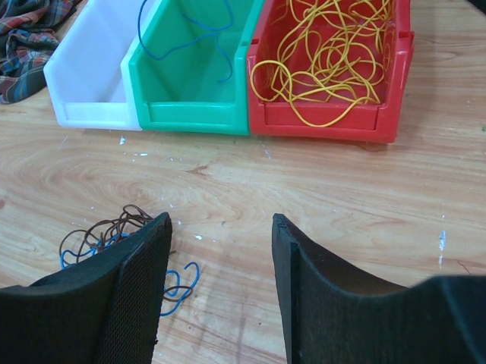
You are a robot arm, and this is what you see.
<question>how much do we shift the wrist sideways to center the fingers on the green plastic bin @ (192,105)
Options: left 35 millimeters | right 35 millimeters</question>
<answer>left 35 millimeters</answer>
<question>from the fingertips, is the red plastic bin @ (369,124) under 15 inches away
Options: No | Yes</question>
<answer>Yes</answer>
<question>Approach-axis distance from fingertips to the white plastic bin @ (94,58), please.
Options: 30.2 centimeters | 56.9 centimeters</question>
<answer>30.2 centimeters</answer>
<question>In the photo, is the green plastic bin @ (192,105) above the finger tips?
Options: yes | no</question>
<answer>yes</answer>
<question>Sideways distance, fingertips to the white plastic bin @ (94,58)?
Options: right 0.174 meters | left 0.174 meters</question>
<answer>left 0.174 meters</answer>
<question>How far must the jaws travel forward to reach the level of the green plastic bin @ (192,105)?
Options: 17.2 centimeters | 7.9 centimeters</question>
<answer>17.2 centimeters</answer>
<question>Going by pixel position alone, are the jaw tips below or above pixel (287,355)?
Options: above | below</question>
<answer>above</answer>
